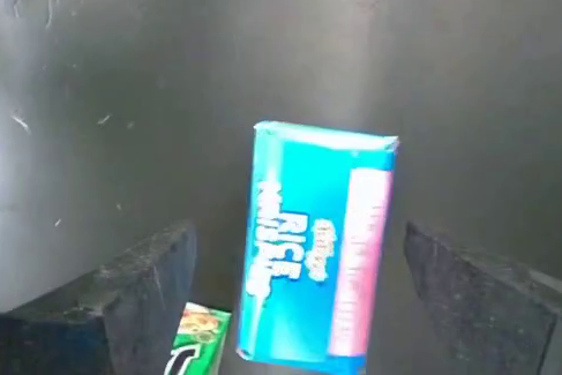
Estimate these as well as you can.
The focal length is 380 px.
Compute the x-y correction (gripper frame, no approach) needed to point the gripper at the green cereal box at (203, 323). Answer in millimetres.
left by 51 millimetres and down by 117 millimetres
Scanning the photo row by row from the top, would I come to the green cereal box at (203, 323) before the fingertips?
no
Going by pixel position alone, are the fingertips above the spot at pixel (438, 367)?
yes
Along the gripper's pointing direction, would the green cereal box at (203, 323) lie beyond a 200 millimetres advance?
no
